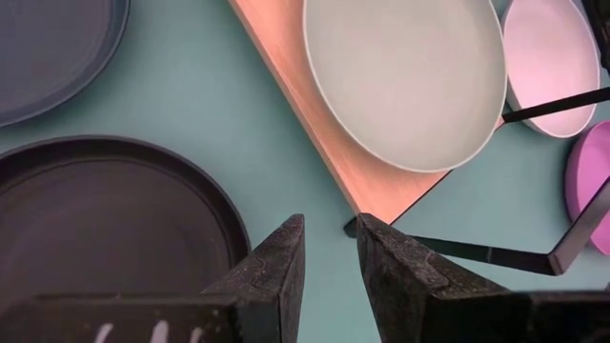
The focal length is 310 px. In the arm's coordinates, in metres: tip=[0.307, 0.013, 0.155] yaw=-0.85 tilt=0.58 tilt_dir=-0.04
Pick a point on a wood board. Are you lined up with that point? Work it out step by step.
Wood board: at (382, 189)
Going straight down, the gripper lands at: (242, 209)
Offset right in the image ≈ 0.109 m
Offset up in the image ≈ 0.016 m
Image right, in the arm's axes = (cos(yaw), sin(yaw)) = (cos(-0.85), sin(-0.85)) = (0.660, -0.751)
Image up, in the arm's axes = (-sin(yaw), cos(yaw)) = (0.751, 0.660)
Move = offset right × image right + offset up × image up = 0.109 × (0.660, -0.751) + 0.016 × (0.751, 0.660) = (0.084, -0.071) m
Target = tip + move = (0.307, 0.013) + (0.084, -0.071) = (0.391, -0.058) m
Length of the move = √(0.084² + (-0.071)²) = 0.110 m
Lined up (within 0.02 m)? 0.110 ≥ 0.02, so no
